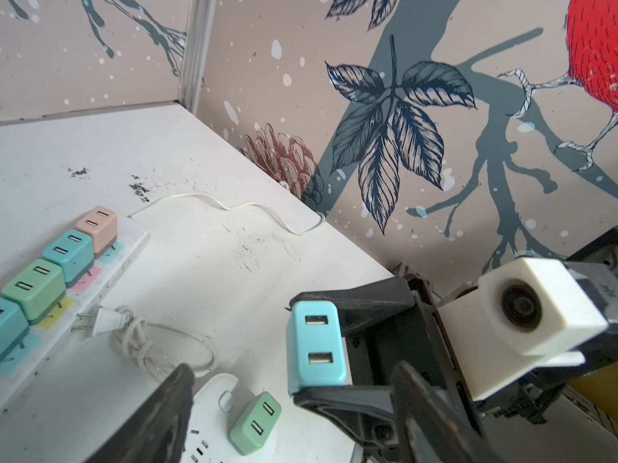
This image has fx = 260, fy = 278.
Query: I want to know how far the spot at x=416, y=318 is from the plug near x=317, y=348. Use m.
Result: I get 0.075m.
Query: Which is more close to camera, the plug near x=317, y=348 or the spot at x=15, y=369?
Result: I'd say the plug near x=317, y=348.
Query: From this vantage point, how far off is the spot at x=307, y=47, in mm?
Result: Around 533mm.
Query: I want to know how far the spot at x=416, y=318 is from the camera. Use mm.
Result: 173mm, roughly.
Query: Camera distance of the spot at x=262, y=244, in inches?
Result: Estimated at 19.3in.
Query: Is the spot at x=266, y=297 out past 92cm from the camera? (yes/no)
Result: no
